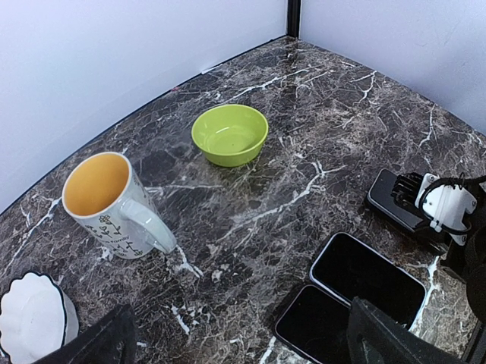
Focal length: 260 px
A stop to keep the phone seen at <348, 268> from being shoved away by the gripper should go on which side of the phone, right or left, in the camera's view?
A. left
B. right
B
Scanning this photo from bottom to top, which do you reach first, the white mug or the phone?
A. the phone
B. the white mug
A
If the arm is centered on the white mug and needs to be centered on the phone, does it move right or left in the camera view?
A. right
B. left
A
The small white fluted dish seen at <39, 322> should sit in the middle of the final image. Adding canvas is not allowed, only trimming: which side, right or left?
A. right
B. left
A
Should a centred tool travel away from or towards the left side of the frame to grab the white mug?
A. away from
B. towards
B
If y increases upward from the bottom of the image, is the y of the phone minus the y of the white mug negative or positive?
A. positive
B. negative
B
